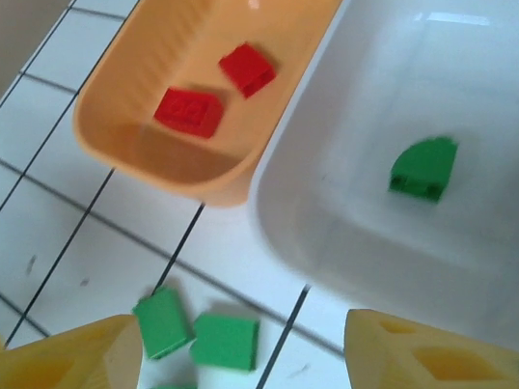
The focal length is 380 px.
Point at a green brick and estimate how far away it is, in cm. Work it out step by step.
Location: (165, 325)
Edge pixels: (153, 295), (172, 351)
Size in pixels = sqrt((172 - 153)^2 + (351 - 295)^2) = 59 px
Actual size ≈ 4.0 cm
Depth = focal length * actual size / size in pixels = 380 * 4.0 / 59 = 25.8 cm
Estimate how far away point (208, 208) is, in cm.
29.6
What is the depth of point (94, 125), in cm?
29.7
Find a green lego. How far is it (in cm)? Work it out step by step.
Location: (227, 340)
Edge pixels: (197, 338), (256, 346)
Size in pixels = sqrt((256 - 197)^2 + (346 - 338)^2) = 60 px
Actual size ≈ 3.9 cm
Depth = focal length * actual size / size in pixels = 380 * 3.9 / 60 = 24.7 cm
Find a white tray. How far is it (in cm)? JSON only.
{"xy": [428, 52], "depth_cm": 28.0}
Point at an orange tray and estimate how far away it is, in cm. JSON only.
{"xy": [205, 5], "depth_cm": 36.2}
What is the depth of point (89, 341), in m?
0.075
